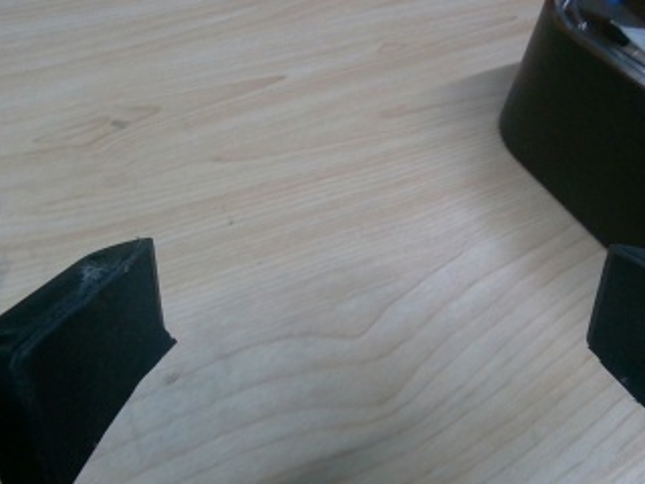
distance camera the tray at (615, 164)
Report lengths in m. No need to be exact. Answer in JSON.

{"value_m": 0.17}

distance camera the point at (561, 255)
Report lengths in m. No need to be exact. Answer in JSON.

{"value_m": 0.18}

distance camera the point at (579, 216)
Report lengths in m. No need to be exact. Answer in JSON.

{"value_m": 0.19}

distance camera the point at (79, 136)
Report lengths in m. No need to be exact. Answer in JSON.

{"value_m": 0.22}

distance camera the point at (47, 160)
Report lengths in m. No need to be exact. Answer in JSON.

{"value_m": 0.21}

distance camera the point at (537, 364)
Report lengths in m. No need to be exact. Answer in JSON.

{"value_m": 0.15}

